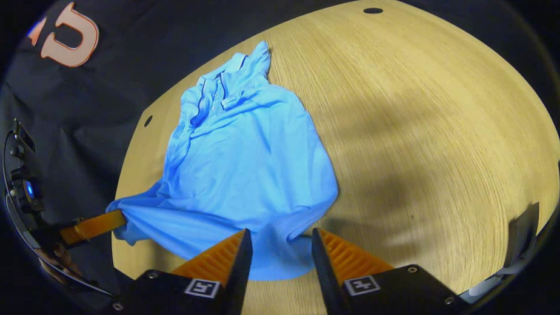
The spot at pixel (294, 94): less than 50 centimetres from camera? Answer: Yes
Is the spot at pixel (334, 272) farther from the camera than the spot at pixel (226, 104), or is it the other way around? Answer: spot at pixel (226, 104)
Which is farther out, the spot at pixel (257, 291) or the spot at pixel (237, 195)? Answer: spot at pixel (237, 195)
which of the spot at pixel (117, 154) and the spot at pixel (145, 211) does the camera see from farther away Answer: spot at pixel (117, 154)
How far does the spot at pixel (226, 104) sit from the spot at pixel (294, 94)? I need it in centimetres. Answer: 11.6
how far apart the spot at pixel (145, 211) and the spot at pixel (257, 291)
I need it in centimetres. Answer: 19.2
